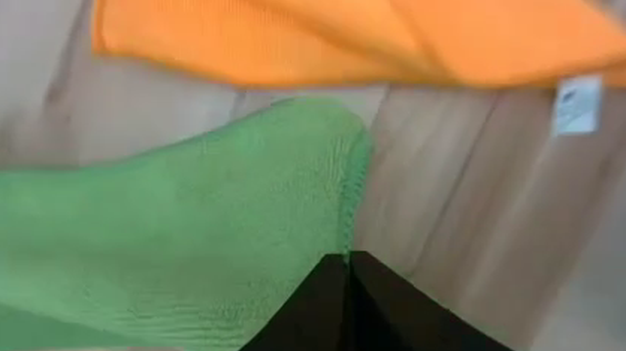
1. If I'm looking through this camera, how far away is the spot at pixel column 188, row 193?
261 mm
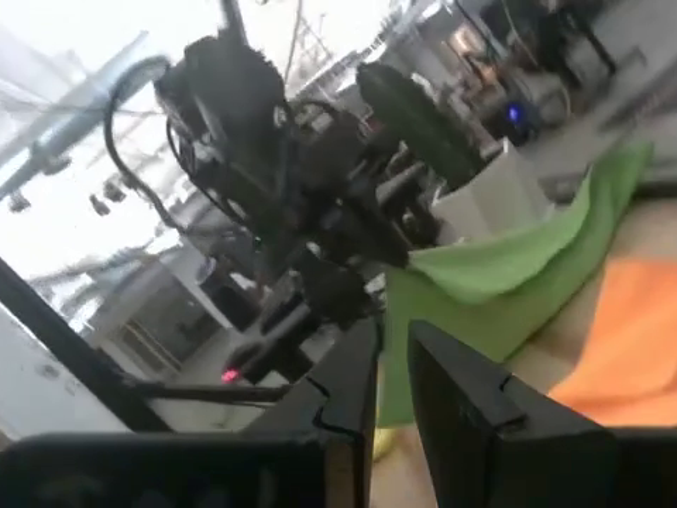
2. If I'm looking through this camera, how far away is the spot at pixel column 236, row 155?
377 mm
